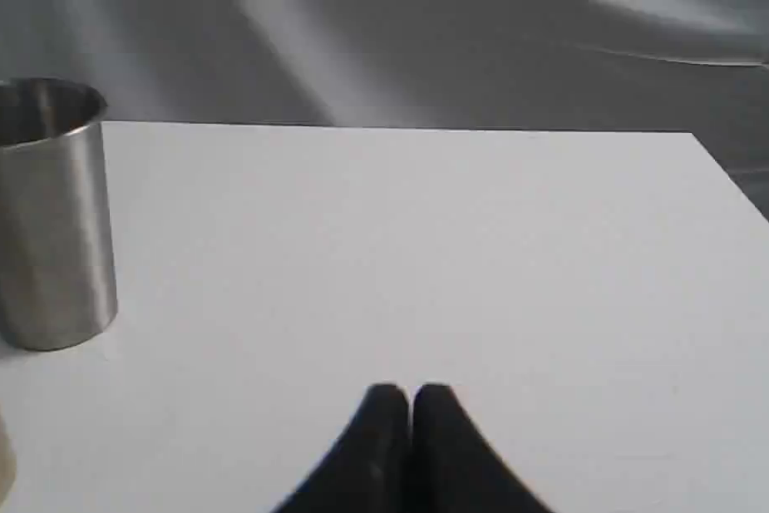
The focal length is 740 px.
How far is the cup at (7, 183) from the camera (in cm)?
38.2
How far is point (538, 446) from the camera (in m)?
0.370
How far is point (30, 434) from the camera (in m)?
0.346
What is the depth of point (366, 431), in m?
0.098
